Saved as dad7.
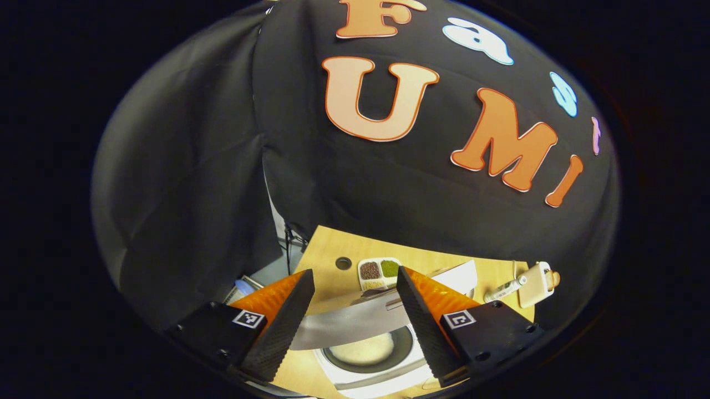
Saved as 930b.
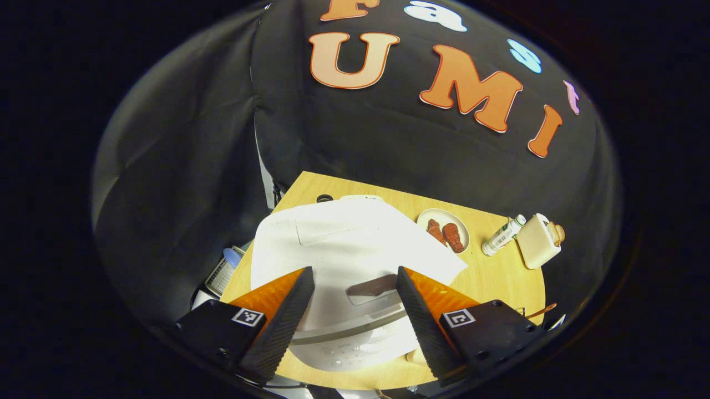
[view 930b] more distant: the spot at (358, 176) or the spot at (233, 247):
The spot at (233, 247).
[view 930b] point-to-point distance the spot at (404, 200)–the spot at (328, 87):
53.6 cm.
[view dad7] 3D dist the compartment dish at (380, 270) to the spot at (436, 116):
54.0 cm.
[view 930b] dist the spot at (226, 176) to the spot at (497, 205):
130.6 cm.
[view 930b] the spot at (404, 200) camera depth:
62.7 cm.
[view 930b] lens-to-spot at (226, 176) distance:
64.2 cm.
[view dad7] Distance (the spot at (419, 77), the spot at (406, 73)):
3.5 cm.
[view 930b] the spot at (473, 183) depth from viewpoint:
63.9 cm.
